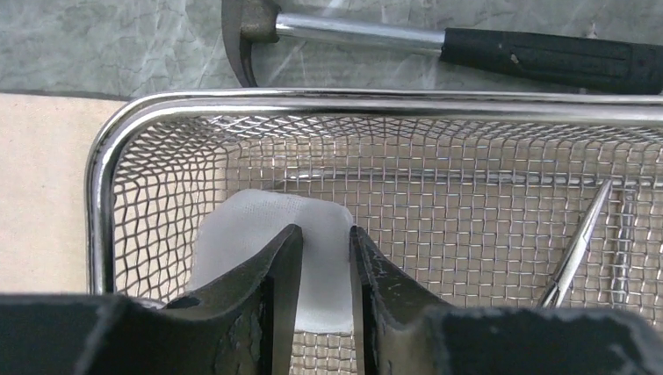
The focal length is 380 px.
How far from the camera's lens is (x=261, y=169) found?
0.524 ft

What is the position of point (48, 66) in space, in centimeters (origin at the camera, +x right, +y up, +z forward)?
(-12.9, 5.5, 17.4)

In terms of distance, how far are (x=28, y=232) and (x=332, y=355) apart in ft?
0.500

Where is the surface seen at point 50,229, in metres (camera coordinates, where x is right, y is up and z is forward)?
(-0.131, -0.020, 0.177)

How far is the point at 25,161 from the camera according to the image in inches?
6.96

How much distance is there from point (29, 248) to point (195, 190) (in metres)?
0.092

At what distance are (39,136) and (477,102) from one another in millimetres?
189

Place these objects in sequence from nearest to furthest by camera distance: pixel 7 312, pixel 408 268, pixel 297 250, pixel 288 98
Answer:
pixel 7 312
pixel 288 98
pixel 297 250
pixel 408 268

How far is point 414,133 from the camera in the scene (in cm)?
14.9

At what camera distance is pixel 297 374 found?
16.4 cm

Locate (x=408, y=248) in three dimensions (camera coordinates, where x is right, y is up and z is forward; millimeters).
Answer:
(32, -25, 154)

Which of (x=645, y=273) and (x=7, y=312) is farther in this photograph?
(x=645, y=273)

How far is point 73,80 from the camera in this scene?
17.2cm

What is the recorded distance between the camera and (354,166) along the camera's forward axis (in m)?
0.154

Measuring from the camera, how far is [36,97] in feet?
0.569

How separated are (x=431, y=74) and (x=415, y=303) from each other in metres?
0.102

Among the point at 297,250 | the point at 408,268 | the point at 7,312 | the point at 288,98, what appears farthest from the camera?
the point at 408,268

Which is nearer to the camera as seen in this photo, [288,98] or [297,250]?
[288,98]

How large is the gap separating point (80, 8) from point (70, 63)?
0.081 feet

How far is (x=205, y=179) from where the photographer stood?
16.0 cm

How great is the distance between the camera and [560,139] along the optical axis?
0.141 meters

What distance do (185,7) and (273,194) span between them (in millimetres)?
89

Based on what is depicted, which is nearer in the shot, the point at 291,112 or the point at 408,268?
the point at 291,112
